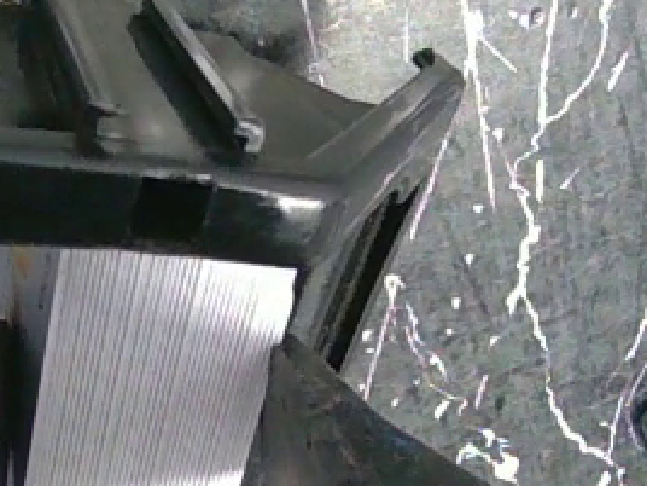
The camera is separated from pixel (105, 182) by 9.6 centimetres.
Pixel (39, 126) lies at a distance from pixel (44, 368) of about 3.6 centimetres.
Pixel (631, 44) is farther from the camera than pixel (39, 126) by 10.0 centimetres.
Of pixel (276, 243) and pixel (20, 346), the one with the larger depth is pixel (20, 346).
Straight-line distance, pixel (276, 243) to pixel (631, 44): 11.8 centimetres.
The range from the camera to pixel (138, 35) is 13.1 centimetres.
